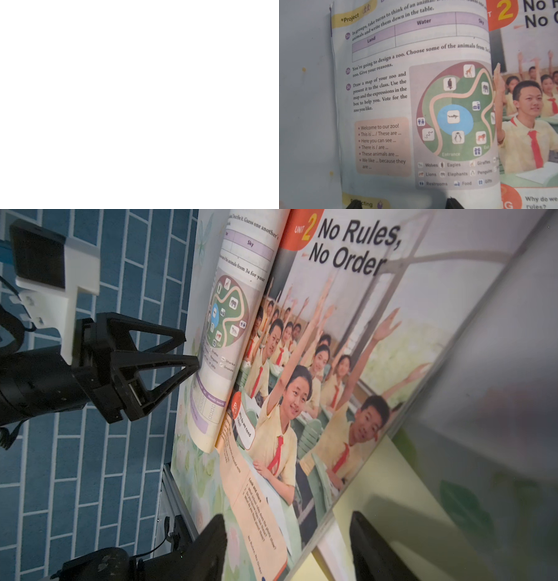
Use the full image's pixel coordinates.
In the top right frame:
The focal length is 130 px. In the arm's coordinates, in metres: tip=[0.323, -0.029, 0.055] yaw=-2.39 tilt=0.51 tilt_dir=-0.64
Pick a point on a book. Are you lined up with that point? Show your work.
Book: pixel (423, 101)
Where the gripper would land: (406, 191)
Gap right in the image: about 0.014 m
Gap up in the image: about 0.065 m
Image right, in the arm's axes = (cos(yaw), sin(yaw)) = (cos(-2.39), sin(-2.39)) = (-0.731, -0.683)
Image up, in the arm's axes = (-sin(yaw), cos(yaw)) = (0.683, -0.731)
Move = gap right * image right + gap up * image up = 0.014 * (-0.731, -0.683) + 0.065 * (0.683, -0.731) = (0.034, -0.057) m
New position = tip + move = (0.323, -0.029) + (0.034, -0.057) = (0.357, -0.086) m
Length of the move = sqrt(0.034^2 + (-0.057)^2) = 0.066 m
Lined up (within 0.02 m)? 0.066 >= 0.02, so no
